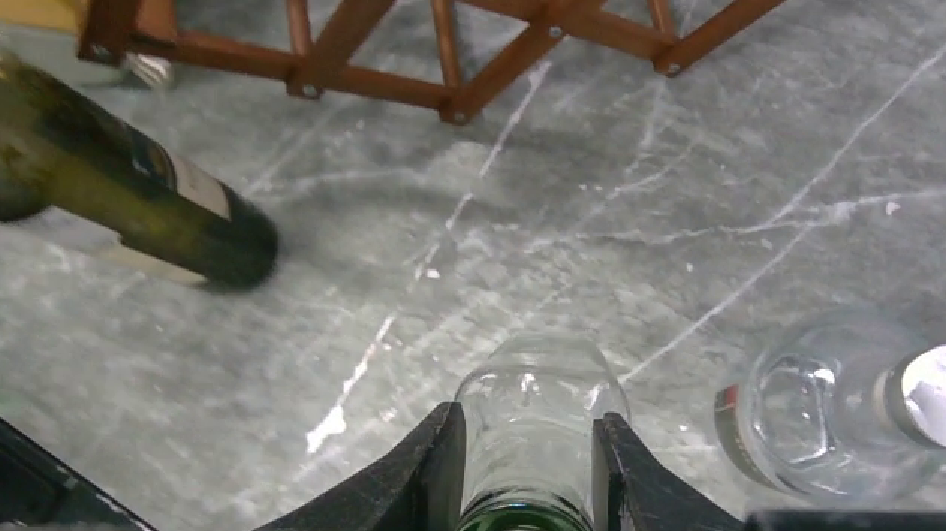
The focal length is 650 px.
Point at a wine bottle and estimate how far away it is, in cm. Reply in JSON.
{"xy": [26, 153], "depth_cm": 28.2}
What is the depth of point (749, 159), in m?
0.449
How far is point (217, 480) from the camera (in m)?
0.454
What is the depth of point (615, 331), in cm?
44.2
